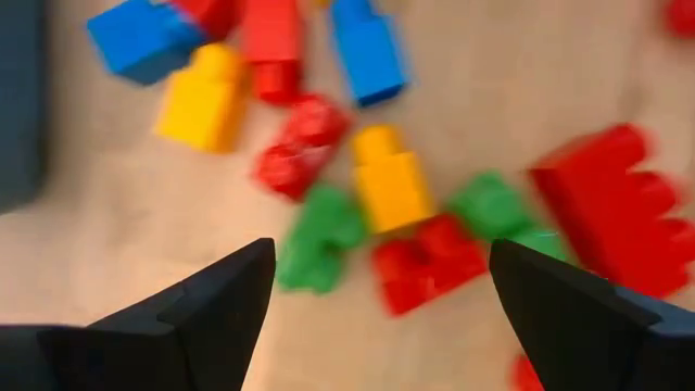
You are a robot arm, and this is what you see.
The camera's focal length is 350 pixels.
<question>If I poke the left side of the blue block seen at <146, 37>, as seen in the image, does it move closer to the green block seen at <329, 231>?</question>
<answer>Yes</answer>
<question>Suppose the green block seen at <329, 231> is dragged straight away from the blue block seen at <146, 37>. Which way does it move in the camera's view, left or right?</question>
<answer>Right</answer>
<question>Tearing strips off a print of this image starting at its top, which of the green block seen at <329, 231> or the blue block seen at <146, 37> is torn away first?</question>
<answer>The blue block</answer>
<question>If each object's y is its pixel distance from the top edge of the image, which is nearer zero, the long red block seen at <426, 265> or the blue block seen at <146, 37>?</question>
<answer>The blue block</answer>
